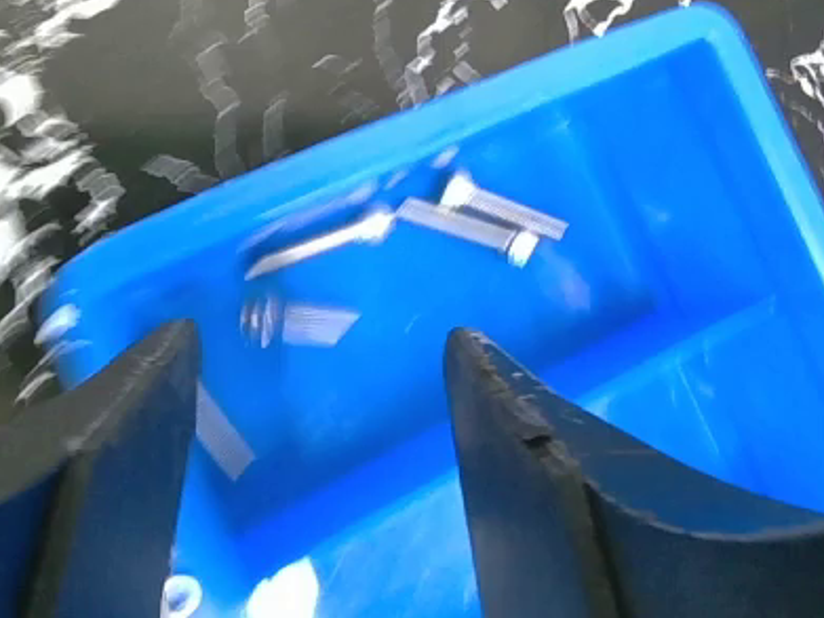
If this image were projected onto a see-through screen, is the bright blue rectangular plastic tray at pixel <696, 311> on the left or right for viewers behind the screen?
Left
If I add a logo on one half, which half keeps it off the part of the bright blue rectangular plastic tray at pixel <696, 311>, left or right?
Left
